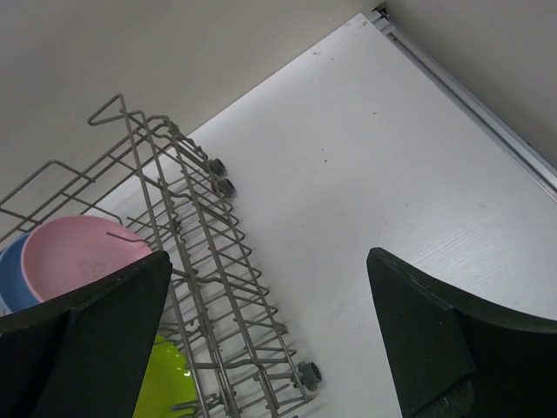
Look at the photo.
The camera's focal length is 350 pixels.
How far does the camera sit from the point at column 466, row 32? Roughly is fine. roughly 18 in
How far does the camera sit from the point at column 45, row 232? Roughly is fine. roughly 19 in
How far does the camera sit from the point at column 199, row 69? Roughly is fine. roughly 24 in
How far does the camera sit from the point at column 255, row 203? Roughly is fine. roughly 23 in
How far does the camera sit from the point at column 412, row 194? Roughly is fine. roughly 19 in
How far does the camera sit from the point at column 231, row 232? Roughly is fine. roughly 23 in
